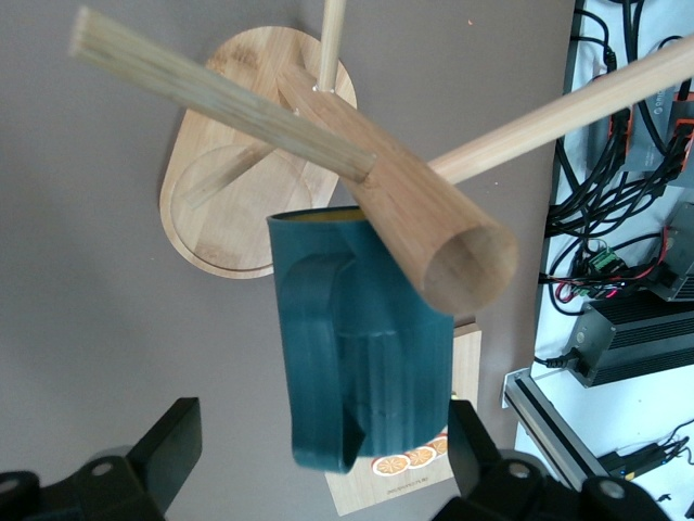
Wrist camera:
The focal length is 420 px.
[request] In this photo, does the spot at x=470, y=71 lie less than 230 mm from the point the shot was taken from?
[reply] no
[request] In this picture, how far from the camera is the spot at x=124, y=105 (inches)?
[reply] Depth: 12.2 in.
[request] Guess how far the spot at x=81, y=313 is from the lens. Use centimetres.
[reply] That's 38.7 cm.
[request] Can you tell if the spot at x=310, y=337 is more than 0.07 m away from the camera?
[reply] yes
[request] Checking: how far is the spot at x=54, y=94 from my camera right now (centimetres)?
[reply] I'd estimate 29.5 cm.
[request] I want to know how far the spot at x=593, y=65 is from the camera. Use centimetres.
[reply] The depth is 40.0 cm.
